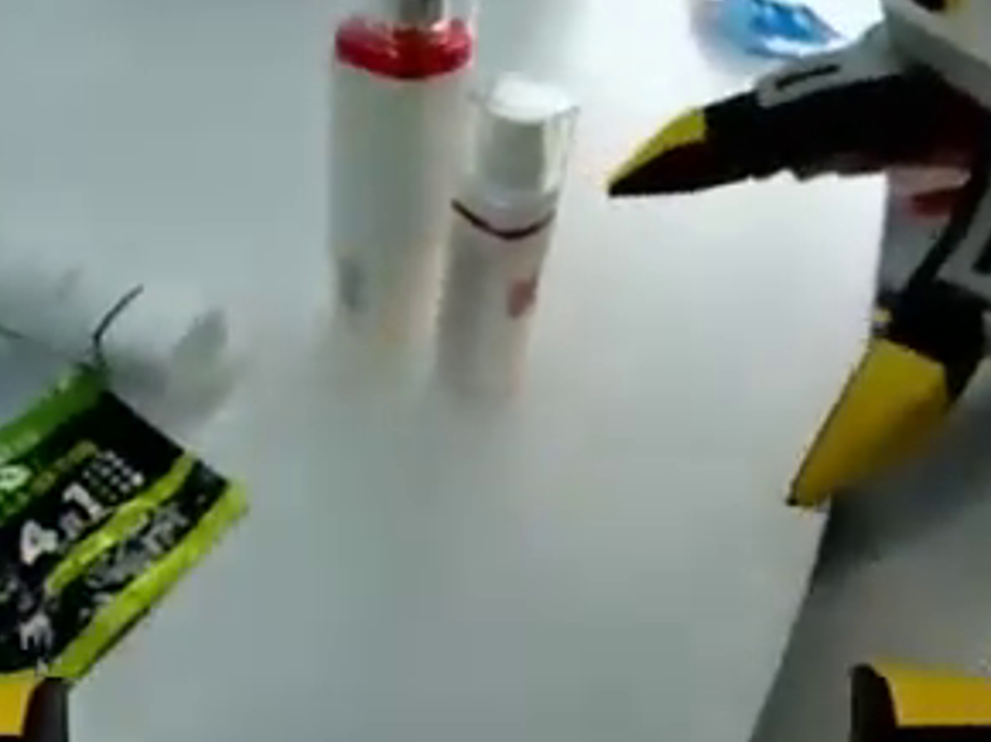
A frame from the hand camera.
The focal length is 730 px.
How far from the camera would you say the shorter white bottle located at (524, 117) is? Reply in plain English. -> The depth of the shorter white bottle located at (524, 117) is 20.1 cm.
the shorter white bottle located at (524, 117) how wide
Reply in plain English. -> For the shorter white bottle located at (524, 117), the width is 3.2 cm.
